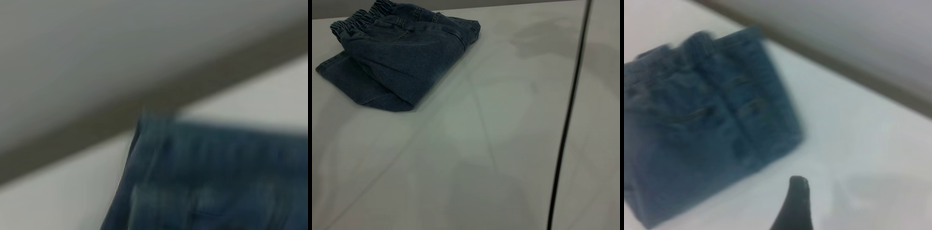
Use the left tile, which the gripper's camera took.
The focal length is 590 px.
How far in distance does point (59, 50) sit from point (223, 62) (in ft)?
0.57

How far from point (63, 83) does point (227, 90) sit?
139mm

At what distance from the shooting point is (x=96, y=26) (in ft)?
1.48

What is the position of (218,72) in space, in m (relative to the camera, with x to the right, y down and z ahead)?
(0.061, -0.041, 0.562)

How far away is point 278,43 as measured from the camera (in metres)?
0.57

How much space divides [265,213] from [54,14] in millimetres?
215

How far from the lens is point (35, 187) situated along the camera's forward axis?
480 mm

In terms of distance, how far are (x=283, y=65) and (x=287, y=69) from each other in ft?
0.17

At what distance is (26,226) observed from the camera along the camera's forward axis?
47.0 centimetres

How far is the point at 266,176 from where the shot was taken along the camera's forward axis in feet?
1.54

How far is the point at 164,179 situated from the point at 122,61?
113mm

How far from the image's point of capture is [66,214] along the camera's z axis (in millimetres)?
471

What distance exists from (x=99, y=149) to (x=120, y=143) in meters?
0.02

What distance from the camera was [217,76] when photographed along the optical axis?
560 millimetres

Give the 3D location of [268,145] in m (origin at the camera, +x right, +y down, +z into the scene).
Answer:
(0.094, 0.025, 0.482)

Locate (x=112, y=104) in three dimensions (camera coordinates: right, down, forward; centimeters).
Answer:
(-3.7, -0.9, 54.0)

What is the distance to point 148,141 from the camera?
0.48 m

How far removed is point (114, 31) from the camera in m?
0.47
